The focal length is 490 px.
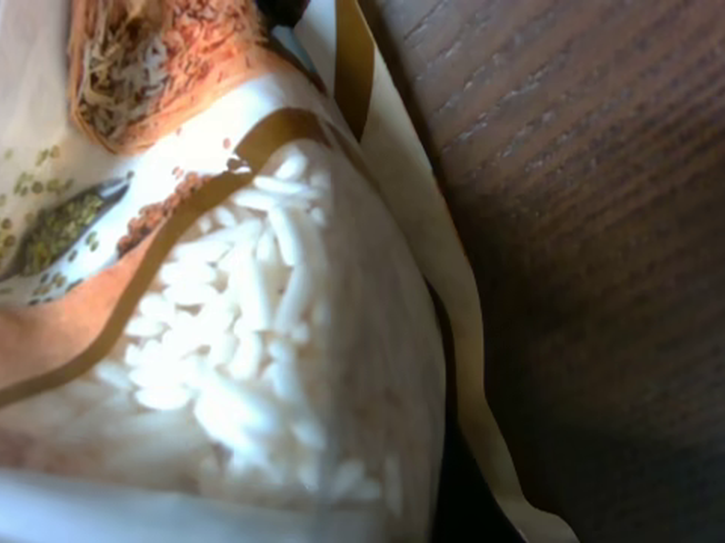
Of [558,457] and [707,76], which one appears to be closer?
[707,76]

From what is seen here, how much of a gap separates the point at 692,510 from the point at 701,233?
55mm

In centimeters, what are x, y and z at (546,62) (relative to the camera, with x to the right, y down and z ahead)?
(2.7, -3.1, 7.4)

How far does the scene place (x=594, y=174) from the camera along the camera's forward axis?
0.08 meters

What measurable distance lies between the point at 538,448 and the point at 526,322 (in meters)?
0.03

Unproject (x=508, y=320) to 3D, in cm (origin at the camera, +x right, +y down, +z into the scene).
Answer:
(2.6, 0.9, 9.1)

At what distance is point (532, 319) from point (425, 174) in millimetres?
32

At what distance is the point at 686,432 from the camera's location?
9.1 centimetres

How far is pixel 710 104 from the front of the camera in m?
0.07

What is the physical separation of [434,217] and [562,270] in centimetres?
2.3

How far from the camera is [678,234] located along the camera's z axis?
3.12 inches

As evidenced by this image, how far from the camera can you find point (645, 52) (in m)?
0.07

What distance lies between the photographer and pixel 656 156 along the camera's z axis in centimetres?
7.6

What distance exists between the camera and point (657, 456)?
9.4cm

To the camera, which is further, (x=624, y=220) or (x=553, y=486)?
(x=553, y=486)

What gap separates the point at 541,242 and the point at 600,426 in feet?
0.13

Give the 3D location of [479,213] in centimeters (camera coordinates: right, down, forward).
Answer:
(2.0, -1.0, 8.5)

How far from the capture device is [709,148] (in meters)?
0.07

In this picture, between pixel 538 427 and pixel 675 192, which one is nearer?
pixel 675 192

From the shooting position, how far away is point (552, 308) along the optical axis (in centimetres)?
8.8
